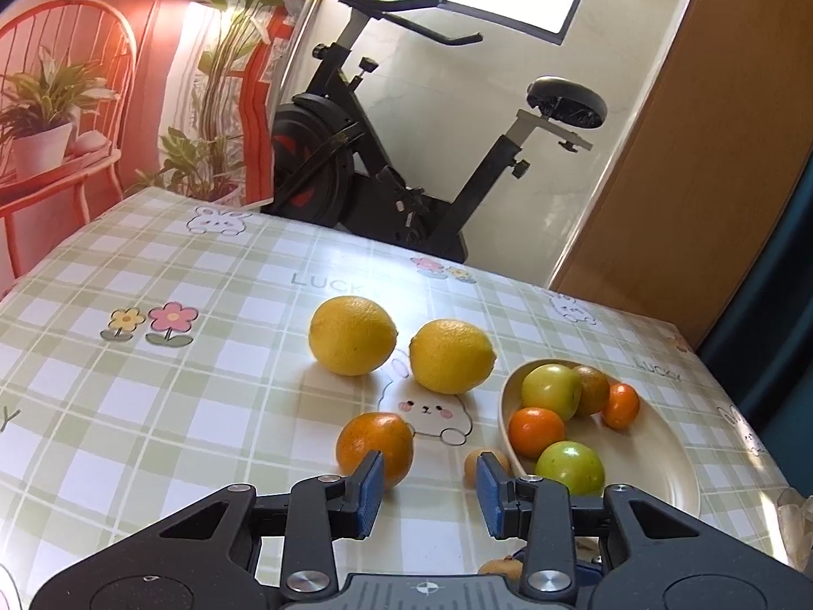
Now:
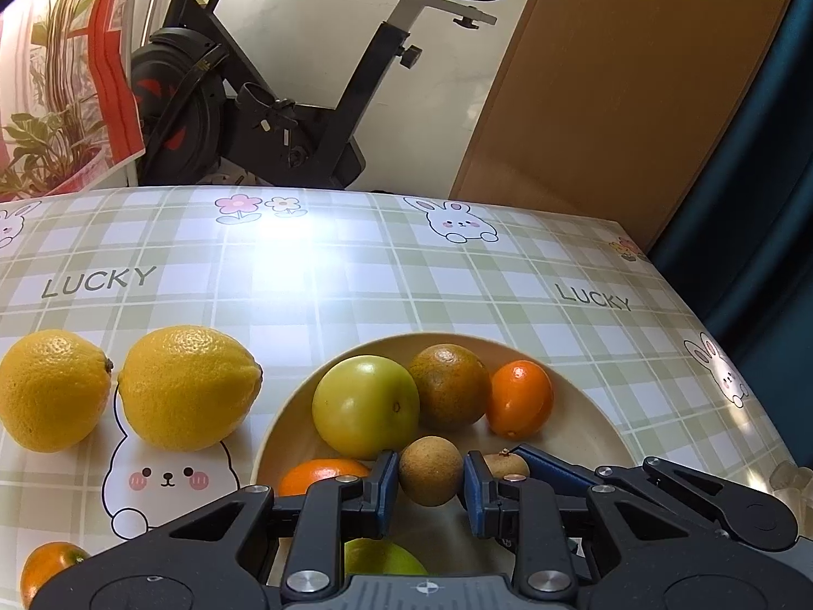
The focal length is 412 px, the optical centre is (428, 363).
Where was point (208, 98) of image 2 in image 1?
[340, 168]
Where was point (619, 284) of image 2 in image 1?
[674, 365]
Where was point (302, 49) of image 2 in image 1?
[419, 140]
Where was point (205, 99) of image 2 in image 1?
[337, 168]
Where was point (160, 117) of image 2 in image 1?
[292, 173]
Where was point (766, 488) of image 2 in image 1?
[774, 507]
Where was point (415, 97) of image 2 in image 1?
[511, 201]
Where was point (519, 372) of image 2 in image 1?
[623, 388]
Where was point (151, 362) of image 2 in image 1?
[450, 332]
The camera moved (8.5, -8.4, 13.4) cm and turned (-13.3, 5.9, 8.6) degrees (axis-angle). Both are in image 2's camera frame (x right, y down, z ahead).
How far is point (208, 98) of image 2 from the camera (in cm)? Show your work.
In image 1: (340, 168)
Lens distortion: too large to triangulate
Estimated depth ≈ 71.8 cm
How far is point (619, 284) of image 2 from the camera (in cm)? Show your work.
In image 1: (674, 365)
Lens distortion: too large to triangulate
Estimated depth ≈ 38.4 cm
